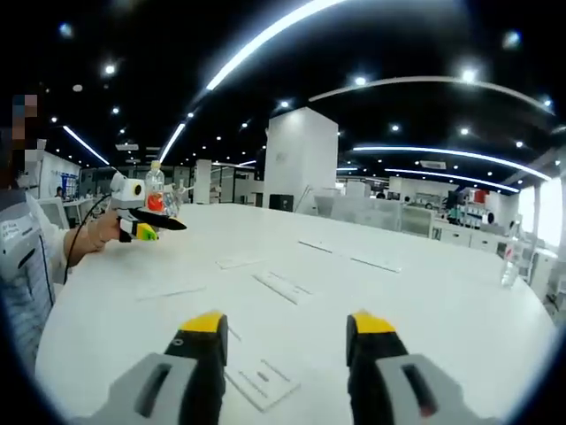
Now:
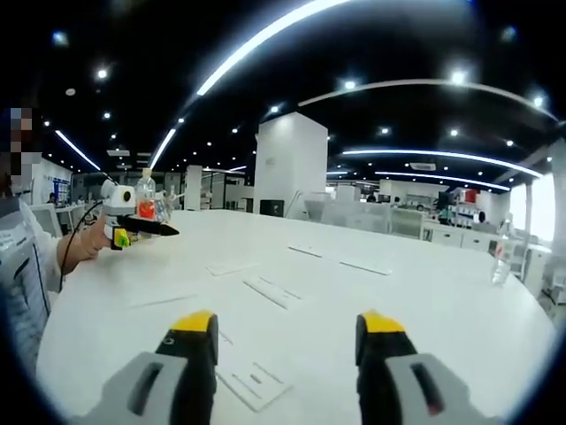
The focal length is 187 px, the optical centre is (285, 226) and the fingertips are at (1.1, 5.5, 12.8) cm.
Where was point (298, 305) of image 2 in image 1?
[307, 300]
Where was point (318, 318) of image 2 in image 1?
[328, 314]
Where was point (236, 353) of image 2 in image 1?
[243, 350]
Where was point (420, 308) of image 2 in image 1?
[429, 306]
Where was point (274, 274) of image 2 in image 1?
[284, 269]
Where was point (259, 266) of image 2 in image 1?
[269, 261]
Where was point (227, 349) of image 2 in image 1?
[235, 346]
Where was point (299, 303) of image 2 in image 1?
[309, 298]
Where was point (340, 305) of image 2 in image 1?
[350, 300]
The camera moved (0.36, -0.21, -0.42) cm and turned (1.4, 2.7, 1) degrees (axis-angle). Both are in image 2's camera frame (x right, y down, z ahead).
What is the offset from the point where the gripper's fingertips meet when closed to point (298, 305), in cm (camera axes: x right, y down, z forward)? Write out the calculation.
Same point in image 1: (307, 300)
Lens distortion: small
With the camera's turn undone = (307, 300) rotated by (-1.4, -2.7, -1) degrees = (300, 305)
Parallax in x = 300 − 298 = 2 px, too small to triangulate
Depth ≈ 23.6 cm
Right of the camera ≈ 1.8 cm
Down from the camera ≈ 10.8 cm
From the fingertips = (right, down, depth) − fingertips = (1.8, 10.8, 23.6) − (1.1, 5.5, 12.8) = (0.7, 5.3, 10.8) cm
Is that point where the fingertips would close? no
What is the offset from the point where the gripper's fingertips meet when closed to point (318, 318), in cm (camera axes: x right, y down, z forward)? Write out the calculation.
Same point in image 1: (328, 314)
Lens distortion: small
With the camera's turn undone = (328, 314) rotated by (-1.4, -2.7, -1) degrees = (321, 318)
Parallax in x = 321 − 318 = 3 px, too small to triangulate
Depth ≈ 20.8 cm
Right of the camera ≈ 4.2 cm
Down from the camera ≈ 11.3 cm
From the fingertips = (right, down, depth) − fingertips = (4.2, 11.3, 20.8) − (1.1, 5.5, 12.8) = (3.1, 5.8, 8.0) cm
Is that point where the fingertips would close? no
